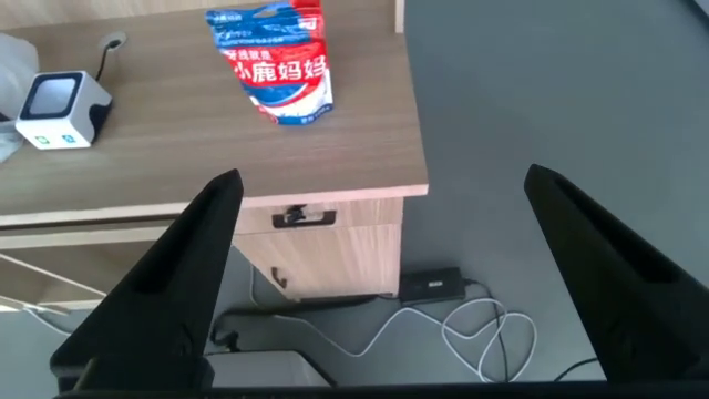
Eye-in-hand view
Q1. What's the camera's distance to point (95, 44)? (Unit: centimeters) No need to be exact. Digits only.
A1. 74

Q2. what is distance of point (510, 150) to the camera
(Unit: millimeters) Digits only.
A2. 1431

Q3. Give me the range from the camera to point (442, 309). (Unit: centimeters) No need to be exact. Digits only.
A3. 113

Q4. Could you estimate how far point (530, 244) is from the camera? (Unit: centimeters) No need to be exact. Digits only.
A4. 123

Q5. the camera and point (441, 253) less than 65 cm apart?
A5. no

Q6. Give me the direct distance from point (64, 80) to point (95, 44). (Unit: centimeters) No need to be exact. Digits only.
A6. 21

